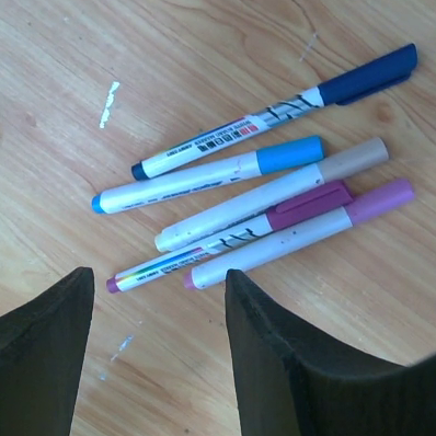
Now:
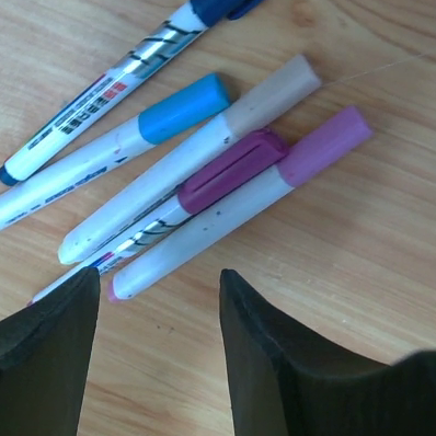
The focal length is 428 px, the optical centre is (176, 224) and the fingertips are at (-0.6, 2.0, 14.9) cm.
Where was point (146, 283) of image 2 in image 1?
[220, 277]
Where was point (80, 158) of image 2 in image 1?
[205, 170]
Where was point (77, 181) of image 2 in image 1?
[194, 187]
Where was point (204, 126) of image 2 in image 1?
[300, 169]
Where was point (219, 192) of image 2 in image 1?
[300, 217]
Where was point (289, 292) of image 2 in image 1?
[324, 308]
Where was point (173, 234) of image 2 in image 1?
[255, 243]
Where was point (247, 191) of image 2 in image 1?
[319, 220]
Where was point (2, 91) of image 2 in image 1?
[156, 111]
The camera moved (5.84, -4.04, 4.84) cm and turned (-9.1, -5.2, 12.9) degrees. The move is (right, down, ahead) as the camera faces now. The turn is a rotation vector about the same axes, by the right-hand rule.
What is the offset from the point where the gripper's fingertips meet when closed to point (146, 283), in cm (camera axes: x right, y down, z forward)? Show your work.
Match in image 1: (220, 277)
Lens distortion: small
With the camera's turn undone = (220, 277) rotated by (9.1, 5.2, -12.9) degrees = (262, 194)
Disparity in x = 262 - 146 = 116 px
Pixels from centre = 262 - 176 = 86 px
Depth = (focal length * move right - pixels from centre * move ahead) / disparity = (428 * 5.84 - 86 * 4.84) / 116 = (2499.52 - 416.24) / 116 = 2083.28 / 116 = 18.0 cm
Right of the camera = (x - centre x) * depth / focal length = (146 - 176) * 18.0 / 428 = -1.3 cm
Down from the camera = (y - centre y) * depth / focal length = (283 - 224) * 18.0 / 428 = 2.5 cm
Offset = (right, down, depth) - fingertips = (-1.3, 2.5, 18.0) - (-0.6, 2.0, 14.9) = (-0.7, 0.5, 3.1) cm
Would the fingertips close on that exact spot? no
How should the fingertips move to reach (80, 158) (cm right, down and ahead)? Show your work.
Match in image 1: (205, 170)
Lens distortion: small
With the camera's turn undone = (205, 170) rotated by (9.1, 5.2, -12.9) degrees = (225, 89)
Disparity in x = 225 - 80 = 145 px
Pixels from centre = 225 - 176 = 49 px
Depth = (focal length * move right - pixels from centre * move ahead) / disparity = (428 * 5.84 - 49 * 4.84) / 145 = (2499.52 - 237.16) / 145 = 2262.36 / 145 = 15.6 cm
Right of the camera = (x - centre x) * depth / focal length = (80 - 176) * 15.6 / 428 = -3.5 cm
Down from the camera = (y - centre y) * depth / focal length = (158 - 224) * 15.6 / 428 = -2.4 cm
Offset = (right, down, depth) - fingertips = (-3.5, -2.4, 15.6) - (-0.6, 2.0, 14.9) = (-2.9, -4.4, 0.7) cm
Would the fingertips close on that exact spot? no
